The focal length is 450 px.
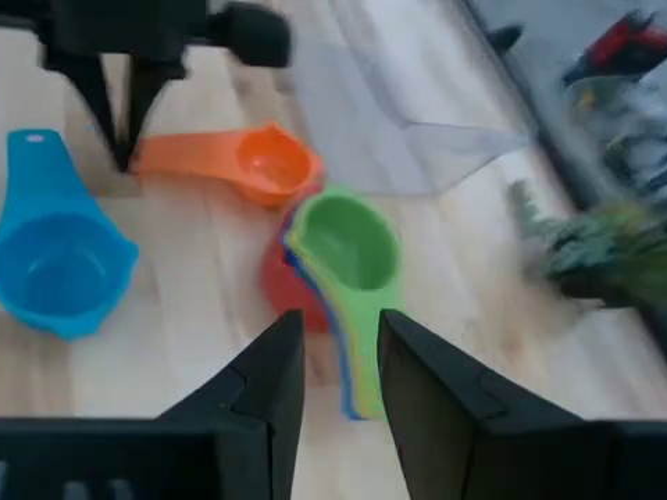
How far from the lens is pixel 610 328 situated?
0.518 meters

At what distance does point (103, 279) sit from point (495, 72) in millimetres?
719

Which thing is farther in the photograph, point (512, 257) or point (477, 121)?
point (477, 121)

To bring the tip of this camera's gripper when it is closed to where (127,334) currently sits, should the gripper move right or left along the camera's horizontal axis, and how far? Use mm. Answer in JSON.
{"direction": "left", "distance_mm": 126}

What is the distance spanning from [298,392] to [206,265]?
0.242 metres

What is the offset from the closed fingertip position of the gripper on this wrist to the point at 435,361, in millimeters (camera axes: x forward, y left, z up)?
(-32, -14, 1)

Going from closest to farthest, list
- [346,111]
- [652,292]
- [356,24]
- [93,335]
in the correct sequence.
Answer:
[93,335] < [652,292] < [346,111] < [356,24]

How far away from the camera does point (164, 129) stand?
1.169 feet

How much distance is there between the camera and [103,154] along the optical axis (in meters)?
0.316

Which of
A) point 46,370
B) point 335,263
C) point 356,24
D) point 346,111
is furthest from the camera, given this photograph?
point 356,24

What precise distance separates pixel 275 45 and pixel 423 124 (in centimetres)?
33.1

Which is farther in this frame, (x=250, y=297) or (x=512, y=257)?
(x=512, y=257)

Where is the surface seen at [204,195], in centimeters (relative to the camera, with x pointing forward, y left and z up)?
(34.2, 9.9, 4.2)

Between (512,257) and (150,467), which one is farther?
(512,257)

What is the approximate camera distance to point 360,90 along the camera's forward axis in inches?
20.97

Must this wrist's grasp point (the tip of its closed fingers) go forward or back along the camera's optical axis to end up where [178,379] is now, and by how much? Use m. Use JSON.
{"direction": "forward", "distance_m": 0.152}

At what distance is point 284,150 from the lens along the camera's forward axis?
14.06 inches

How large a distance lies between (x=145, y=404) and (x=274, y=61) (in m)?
0.212

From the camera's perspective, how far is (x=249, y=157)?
352 mm

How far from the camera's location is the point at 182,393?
10.15 inches

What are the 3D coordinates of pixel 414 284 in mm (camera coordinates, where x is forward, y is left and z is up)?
(405, -71, -30)

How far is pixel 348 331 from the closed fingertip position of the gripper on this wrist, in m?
0.152

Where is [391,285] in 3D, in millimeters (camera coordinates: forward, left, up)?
(290, -36, -23)

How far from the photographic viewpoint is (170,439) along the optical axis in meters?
0.033

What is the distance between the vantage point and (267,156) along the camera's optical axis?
0.357m

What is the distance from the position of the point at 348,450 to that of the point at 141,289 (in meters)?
0.169
